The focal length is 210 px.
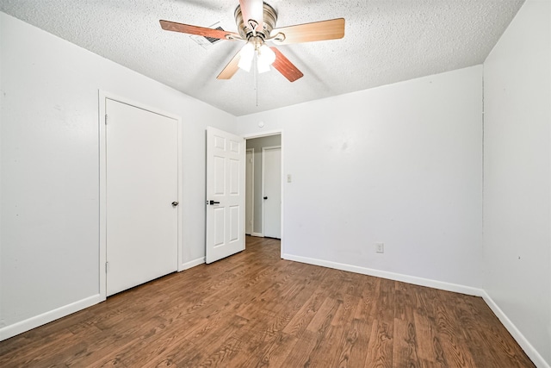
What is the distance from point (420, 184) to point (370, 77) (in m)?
1.34

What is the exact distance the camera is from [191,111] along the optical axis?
9.44ft

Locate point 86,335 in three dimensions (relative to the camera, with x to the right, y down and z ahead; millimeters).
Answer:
(-1397, 1121, 1548)

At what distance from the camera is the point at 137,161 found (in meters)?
2.28

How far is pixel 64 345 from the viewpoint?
146cm

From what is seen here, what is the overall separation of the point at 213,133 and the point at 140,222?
1.52m

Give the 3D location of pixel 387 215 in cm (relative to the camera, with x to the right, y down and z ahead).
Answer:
(136, 39, 254)

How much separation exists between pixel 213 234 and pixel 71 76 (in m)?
2.26

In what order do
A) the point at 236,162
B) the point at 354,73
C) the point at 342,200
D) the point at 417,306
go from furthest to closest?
the point at 236,162 → the point at 342,200 → the point at 354,73 → the point at 417,306

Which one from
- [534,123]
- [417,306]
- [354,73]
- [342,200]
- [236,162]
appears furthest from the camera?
[236,162]

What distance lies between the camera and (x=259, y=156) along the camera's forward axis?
4715mm

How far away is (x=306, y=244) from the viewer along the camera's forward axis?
9.99 feet

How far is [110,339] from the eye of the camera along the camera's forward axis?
151 centimetres

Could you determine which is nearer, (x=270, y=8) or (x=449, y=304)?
(x=270, y=8)

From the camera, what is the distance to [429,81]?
7.69 feet

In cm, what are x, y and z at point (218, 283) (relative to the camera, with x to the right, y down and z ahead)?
(-65, 112, 238)

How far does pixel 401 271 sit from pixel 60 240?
340cm

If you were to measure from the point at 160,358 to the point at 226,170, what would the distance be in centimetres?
239

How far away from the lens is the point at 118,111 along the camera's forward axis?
6.98 feet

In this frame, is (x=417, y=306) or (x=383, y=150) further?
(x=383, y=150)

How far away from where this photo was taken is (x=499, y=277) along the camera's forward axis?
5.76 ft

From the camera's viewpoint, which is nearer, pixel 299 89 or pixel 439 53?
pixel 439 53

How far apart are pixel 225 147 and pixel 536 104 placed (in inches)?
123
